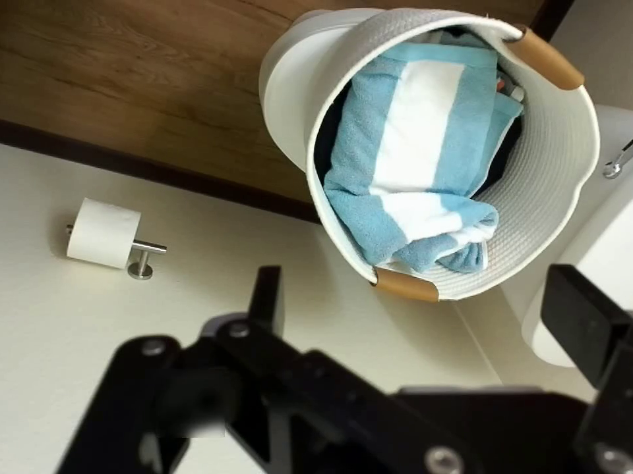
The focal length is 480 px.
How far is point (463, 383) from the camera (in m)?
1.105
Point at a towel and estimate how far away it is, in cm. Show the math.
Location: (428, 116)
Edges: (398, 259), (443, 45)
Apparent size = √((443 - 398)² + (259 - 45)²) = 219 px
True size ≈ 31.1 cm
Distance from the camera = focal length · true size / apparent size = 480 · 31.1 / 219 = 68.2 cm
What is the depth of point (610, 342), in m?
0.127
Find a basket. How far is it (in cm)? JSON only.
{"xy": [566, 162], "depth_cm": 73.5}
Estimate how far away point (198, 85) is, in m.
1.327
